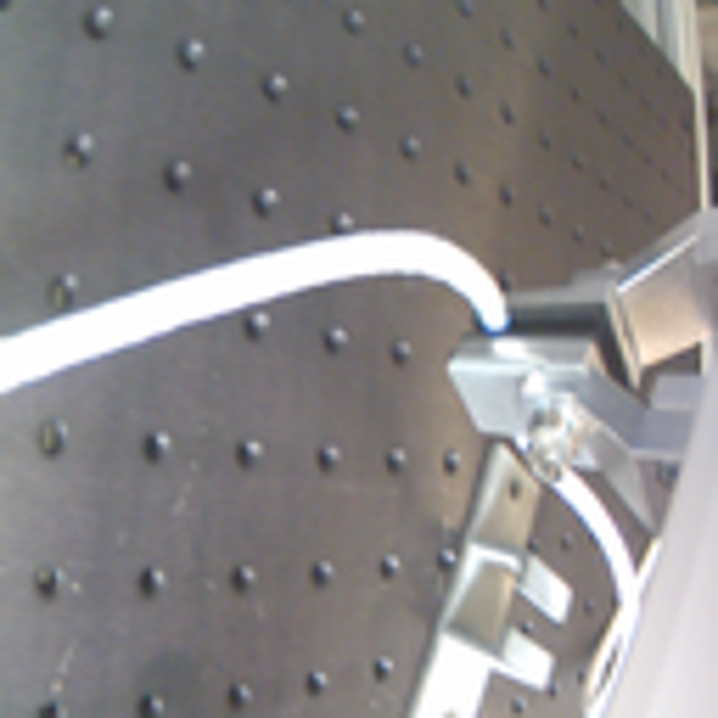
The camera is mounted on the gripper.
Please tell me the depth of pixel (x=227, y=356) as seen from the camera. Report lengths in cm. About 14.5 cm.
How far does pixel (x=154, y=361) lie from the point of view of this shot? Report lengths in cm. Roughly 13.3 cm from the viewpoint.
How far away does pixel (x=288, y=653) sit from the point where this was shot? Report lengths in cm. 15.3 cm or so.
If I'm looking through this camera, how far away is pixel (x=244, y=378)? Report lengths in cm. It's 14.7 cm away.
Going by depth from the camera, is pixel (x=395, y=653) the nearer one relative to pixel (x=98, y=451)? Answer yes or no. No.
